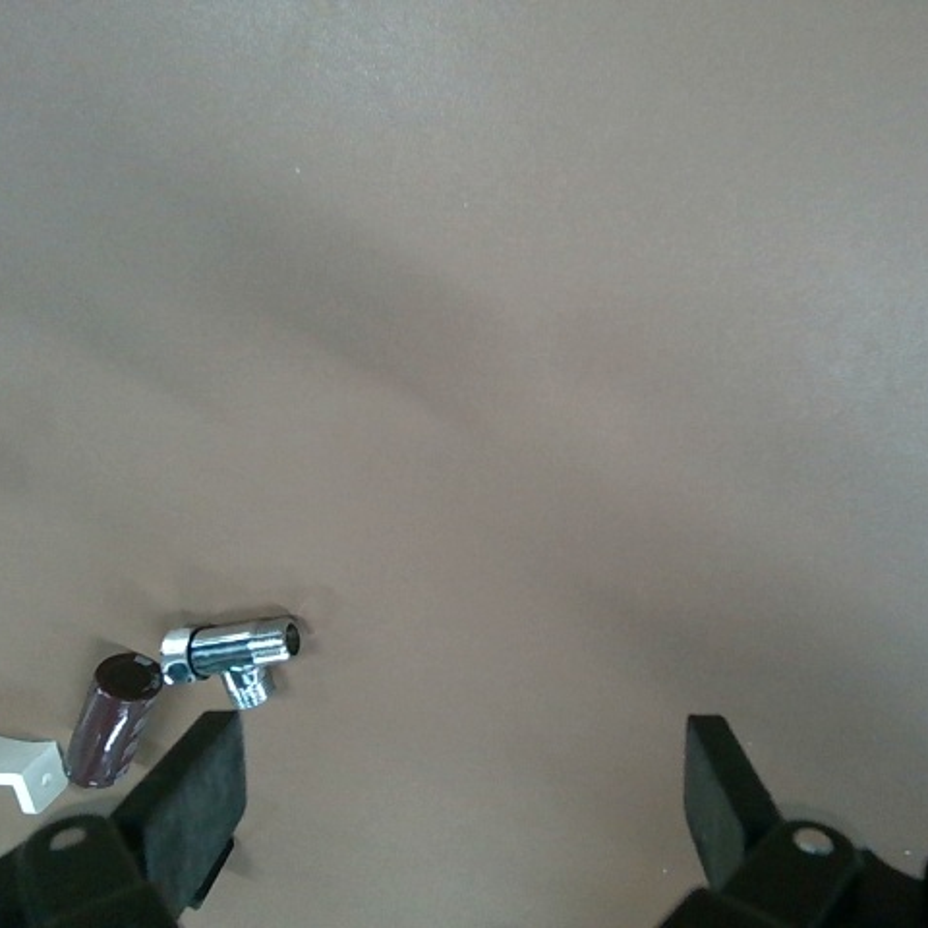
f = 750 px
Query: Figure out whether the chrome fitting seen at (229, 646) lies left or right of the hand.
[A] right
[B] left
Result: B
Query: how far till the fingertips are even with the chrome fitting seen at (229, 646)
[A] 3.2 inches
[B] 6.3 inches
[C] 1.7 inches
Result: B
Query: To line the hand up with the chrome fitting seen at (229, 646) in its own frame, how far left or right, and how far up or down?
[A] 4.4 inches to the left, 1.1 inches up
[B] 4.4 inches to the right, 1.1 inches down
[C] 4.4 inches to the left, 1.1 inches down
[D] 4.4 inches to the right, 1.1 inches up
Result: C
